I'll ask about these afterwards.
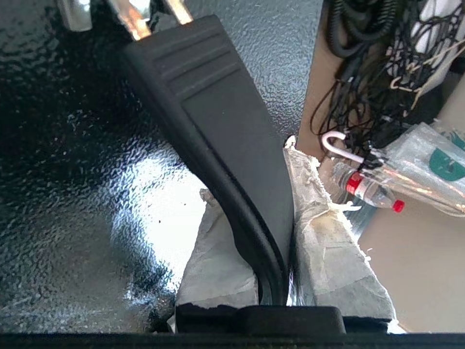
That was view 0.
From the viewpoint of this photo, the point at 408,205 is 862 millimeters away.
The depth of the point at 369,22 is 658 millimeters.
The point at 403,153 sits 693 millimeters from the camera.
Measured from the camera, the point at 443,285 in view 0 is 770 millimeters away.
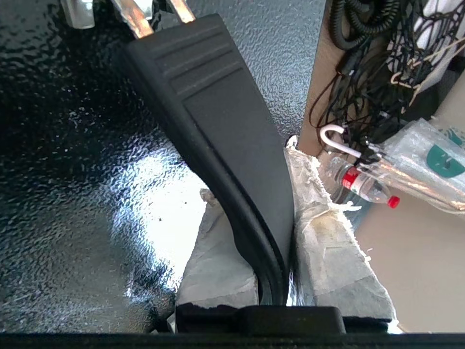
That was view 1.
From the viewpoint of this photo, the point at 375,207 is 916 millimeters away.
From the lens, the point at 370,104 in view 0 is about 832 millimeters away.
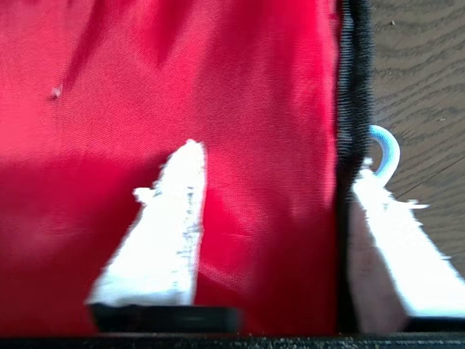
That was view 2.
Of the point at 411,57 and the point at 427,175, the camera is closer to the point at 411,57.
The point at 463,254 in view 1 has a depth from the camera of 754 millimeters.
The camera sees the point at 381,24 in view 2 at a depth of 158 millimeters.
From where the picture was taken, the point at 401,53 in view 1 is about 756 millimeters away.
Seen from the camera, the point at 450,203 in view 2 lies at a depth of 238 millimeters.
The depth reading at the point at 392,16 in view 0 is 660 millimeters.
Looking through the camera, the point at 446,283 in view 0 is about 768 millimeters away.
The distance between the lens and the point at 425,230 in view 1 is 818 millimeters.
